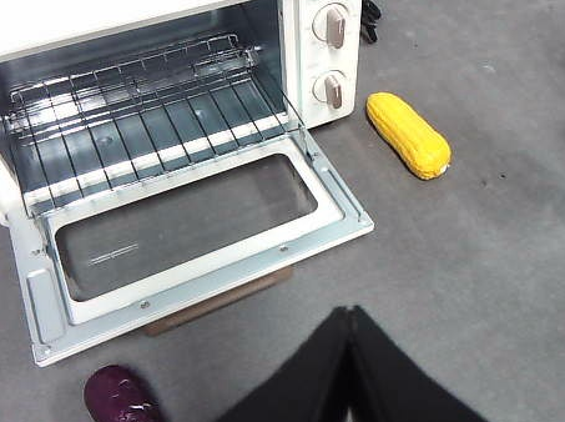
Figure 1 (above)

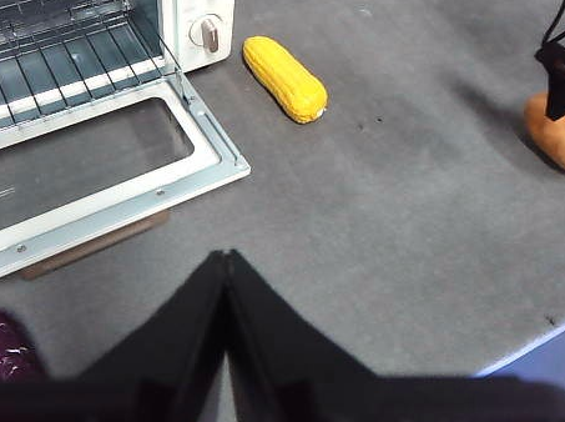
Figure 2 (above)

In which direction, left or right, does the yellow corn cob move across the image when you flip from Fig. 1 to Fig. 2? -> left
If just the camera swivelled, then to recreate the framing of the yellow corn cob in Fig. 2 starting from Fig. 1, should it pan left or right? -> right
